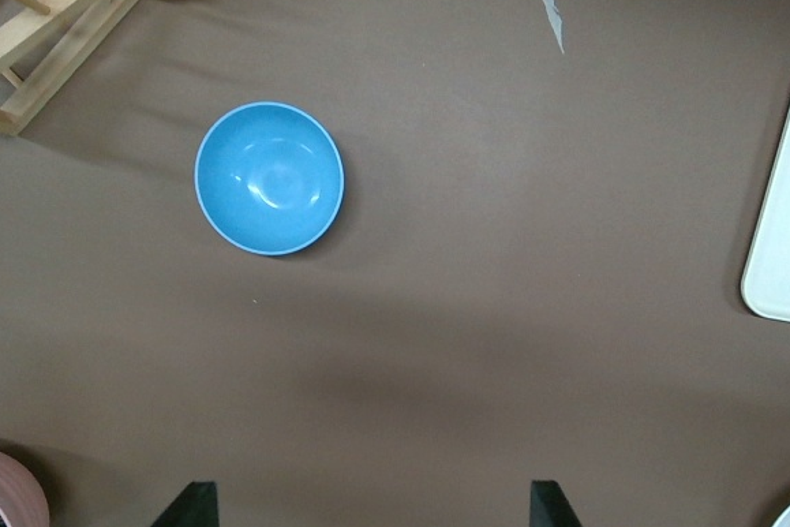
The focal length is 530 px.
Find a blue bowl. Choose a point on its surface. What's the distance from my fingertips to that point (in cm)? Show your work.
Where the fingertips would meet: pixel (376, 491), depth ~ 16.4 cm
Blue bowl: pixel (270, 175), depth ~ 50.8 cm
Ahead = object depth - fingertip depth = 50.8 - 16.4 = 34.4 cm
Right of the fingertips ~ -12.3 cm
Down from the fingertips ~ -17.4 cm
Distance = sqrt(ahead**2 + right**2 + down**2) = sqrt(34.4**2 + (-12.3)**2 + (-17.4)**2) = 40.5 cm
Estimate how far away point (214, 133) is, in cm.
46.8
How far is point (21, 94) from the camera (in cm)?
49.9
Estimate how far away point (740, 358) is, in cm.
53.6
